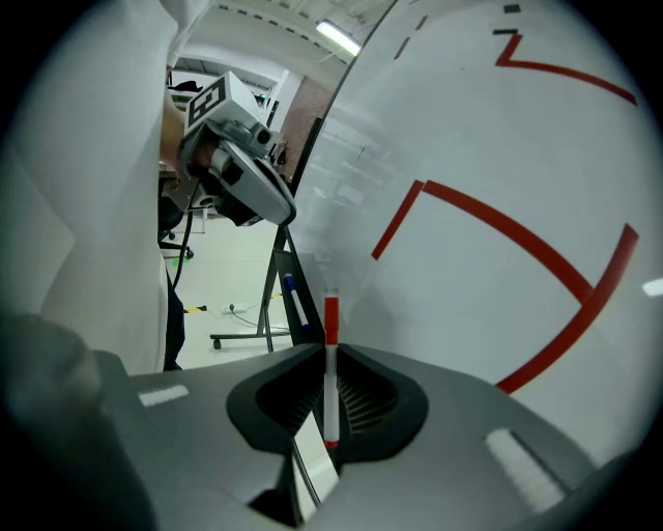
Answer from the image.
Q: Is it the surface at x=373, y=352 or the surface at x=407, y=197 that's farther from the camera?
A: surface at x=407, y=197
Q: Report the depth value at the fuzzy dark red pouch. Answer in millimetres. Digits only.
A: not in the image
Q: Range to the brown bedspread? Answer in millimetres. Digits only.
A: not in this picture
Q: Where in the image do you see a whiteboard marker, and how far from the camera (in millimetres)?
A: x=330, y=365, 105 mm
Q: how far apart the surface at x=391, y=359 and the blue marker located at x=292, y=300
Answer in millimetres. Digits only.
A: 202
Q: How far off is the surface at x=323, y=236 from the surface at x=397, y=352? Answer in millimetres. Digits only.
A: 186
